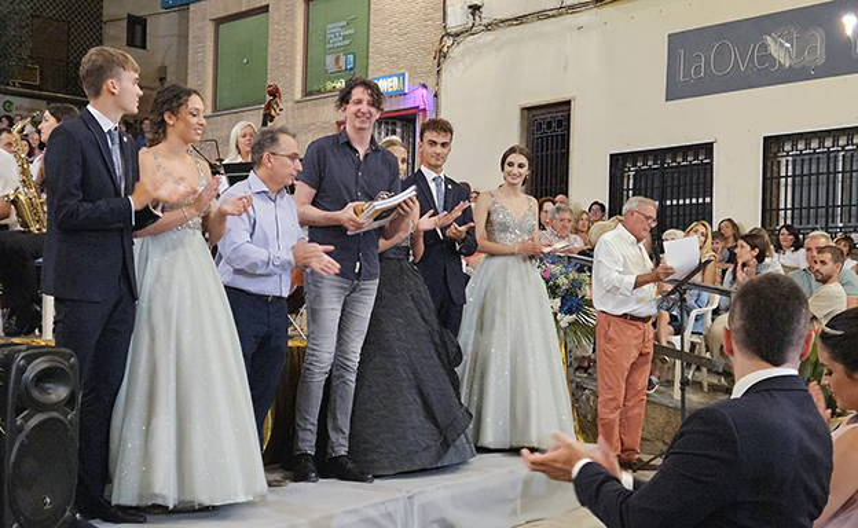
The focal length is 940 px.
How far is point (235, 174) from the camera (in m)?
5.54
